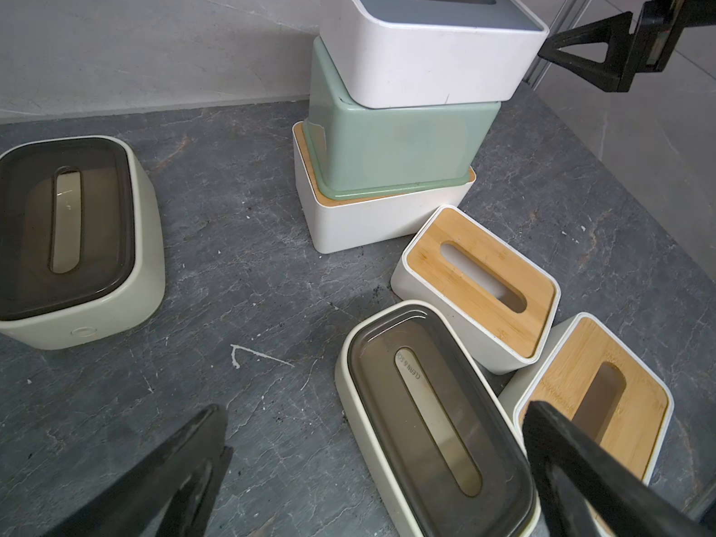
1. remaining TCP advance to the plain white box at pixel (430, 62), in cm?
21.8
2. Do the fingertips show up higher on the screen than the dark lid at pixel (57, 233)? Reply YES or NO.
NO
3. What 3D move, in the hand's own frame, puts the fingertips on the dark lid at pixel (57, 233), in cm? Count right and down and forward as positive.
-29.3, 2.4, 19.5
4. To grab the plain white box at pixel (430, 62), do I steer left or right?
right
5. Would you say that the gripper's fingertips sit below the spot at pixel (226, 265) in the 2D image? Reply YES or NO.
YES
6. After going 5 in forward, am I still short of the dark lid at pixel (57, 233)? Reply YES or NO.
YES
